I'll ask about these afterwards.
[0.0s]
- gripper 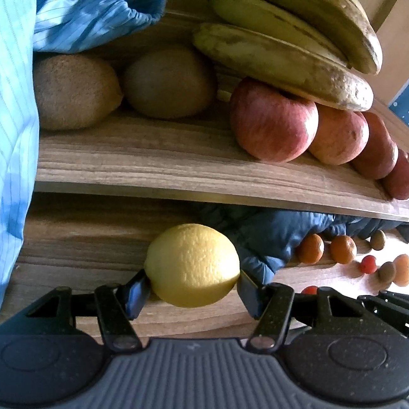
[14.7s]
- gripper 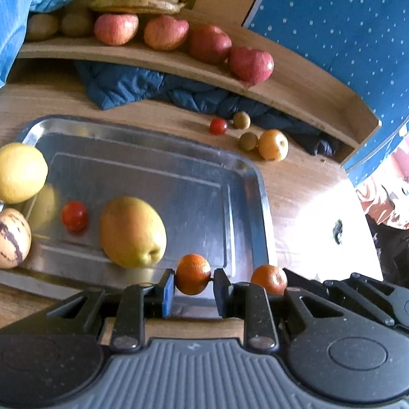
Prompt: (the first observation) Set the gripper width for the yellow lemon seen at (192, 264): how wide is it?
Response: It measures about 2.0 inches.

